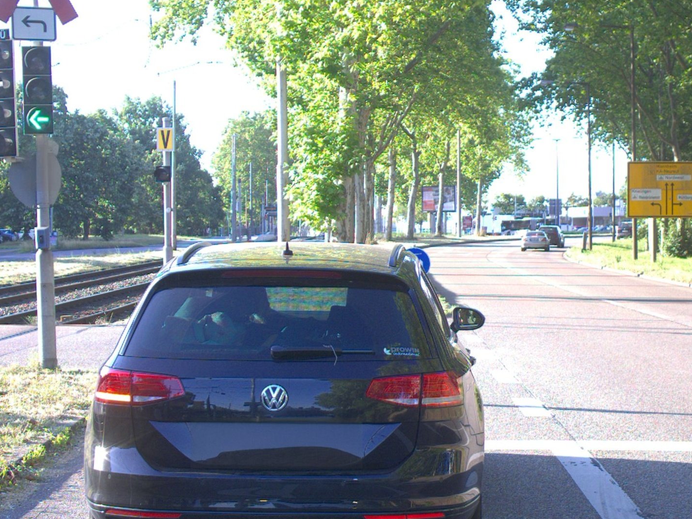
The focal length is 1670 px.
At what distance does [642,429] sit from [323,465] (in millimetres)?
6441

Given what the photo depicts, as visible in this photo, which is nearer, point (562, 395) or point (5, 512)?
point (5, 512)

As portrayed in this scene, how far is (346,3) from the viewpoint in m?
41.3

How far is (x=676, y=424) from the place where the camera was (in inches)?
522

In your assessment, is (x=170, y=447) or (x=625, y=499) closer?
(x=170, y=447)

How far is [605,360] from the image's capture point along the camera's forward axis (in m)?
19.8

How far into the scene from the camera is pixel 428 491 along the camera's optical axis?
6.65 meters

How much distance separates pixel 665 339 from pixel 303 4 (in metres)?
19.5

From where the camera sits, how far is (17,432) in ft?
37.2

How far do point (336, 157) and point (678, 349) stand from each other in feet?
66.9

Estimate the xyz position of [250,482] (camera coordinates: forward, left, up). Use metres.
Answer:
(6.70, 0.38, -0.89)

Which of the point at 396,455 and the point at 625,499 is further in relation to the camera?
the point at 625,499

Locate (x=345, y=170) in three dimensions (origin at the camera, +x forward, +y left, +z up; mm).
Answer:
(40617, 6, 2145)

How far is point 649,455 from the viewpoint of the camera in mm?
11415

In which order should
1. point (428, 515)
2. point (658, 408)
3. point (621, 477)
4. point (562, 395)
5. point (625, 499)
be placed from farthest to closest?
point (562, 395), point (658, 408), point (621, 477), point (625, 499), point (428, 515)

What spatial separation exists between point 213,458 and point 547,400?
8739 millimetres

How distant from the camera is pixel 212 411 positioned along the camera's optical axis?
22.0 feet

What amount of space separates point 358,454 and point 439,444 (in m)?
0.34

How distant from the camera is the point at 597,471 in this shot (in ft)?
34.7

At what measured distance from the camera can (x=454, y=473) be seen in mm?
6681

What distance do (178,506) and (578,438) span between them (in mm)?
6032

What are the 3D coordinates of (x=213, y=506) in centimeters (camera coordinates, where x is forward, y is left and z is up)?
(664, 52, -97)

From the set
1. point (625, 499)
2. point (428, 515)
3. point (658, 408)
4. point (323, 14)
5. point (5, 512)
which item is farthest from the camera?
point (323, 14)
